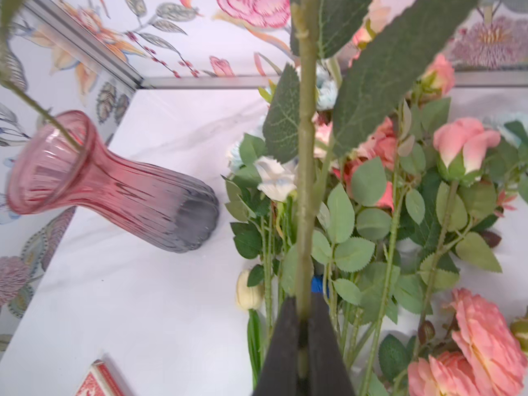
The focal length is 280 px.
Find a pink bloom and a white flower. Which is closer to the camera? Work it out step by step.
Pink bloom: at (486, 341), depth ≈ 21.0 cm
White flower: at (278, 176), depth ≈ 30.2 cm
Comparison: 21.0 < 30.2
Closer to the camera: pink bloom
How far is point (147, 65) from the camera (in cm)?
62.1
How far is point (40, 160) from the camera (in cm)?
27.6
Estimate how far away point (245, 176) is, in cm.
34.9
